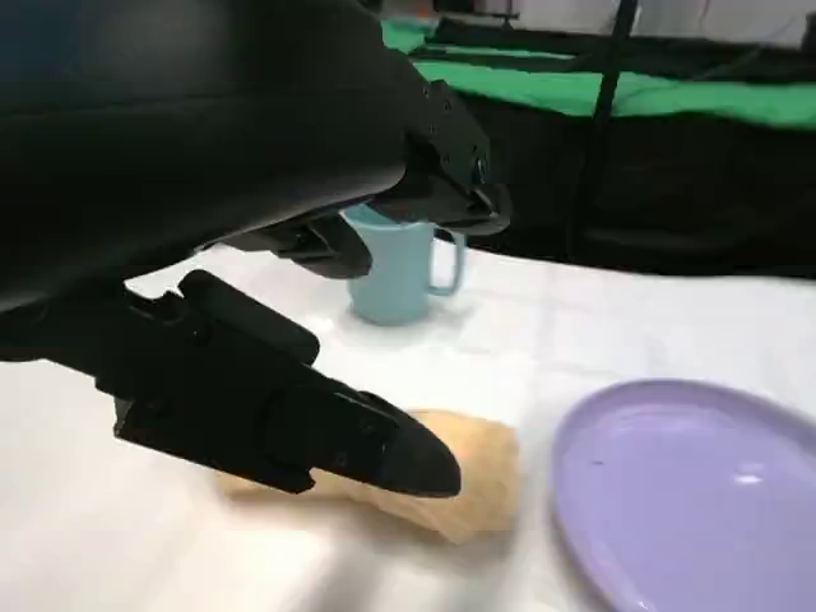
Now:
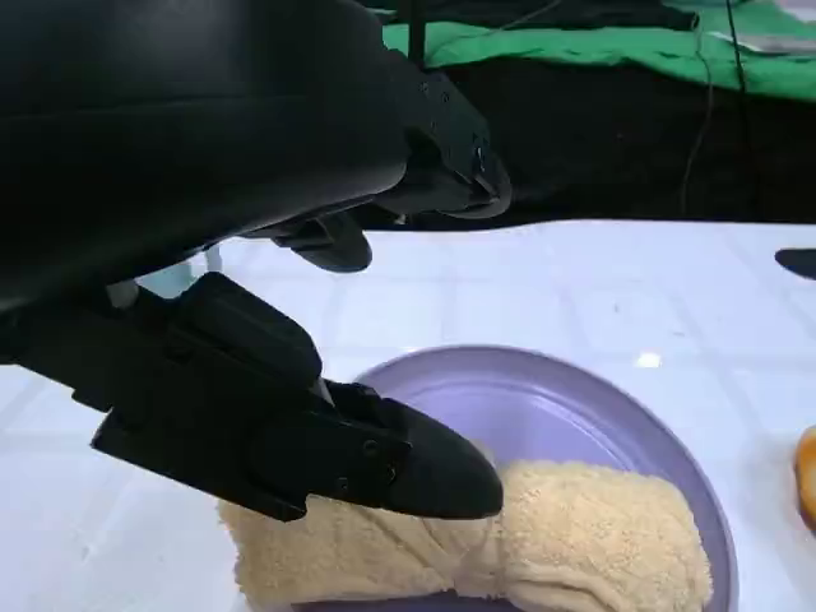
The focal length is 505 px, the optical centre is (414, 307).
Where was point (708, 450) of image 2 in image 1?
out of view
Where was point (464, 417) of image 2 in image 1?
[680, 443]
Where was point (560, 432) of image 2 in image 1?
[774, 473]
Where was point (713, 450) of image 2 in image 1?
out of view
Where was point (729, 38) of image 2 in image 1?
out of view
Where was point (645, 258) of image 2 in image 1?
out of view
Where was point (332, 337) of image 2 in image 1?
[545, 355]
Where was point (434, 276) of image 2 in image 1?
[630, 314]
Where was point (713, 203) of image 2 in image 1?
out of view
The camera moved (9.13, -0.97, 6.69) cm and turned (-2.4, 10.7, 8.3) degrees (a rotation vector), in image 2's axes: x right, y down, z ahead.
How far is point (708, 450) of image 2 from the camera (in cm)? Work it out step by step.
In image 1: out of view, so can't triangulate
Estimated depth ≈ 27.1 cm
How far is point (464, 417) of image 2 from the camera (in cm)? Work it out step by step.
In image 1: (680, 443)
Lens distortion: small
Corrected for the turn = (680, 443) rotated by (2.4, -10.7, -8.3) degrees = (581, 381)
Shift in x = 581 - 464 = 117 px
Pixels from centre = 581 - 414 = 167 px
Depth = (focal length × move right - pixels from centre × move ahead) / shift = (505 × 9.13 - 167 × 6.69) / 117 = (4610.65 - 1117.23) / 117 = 3493.42 / 117 = 29.9 cm
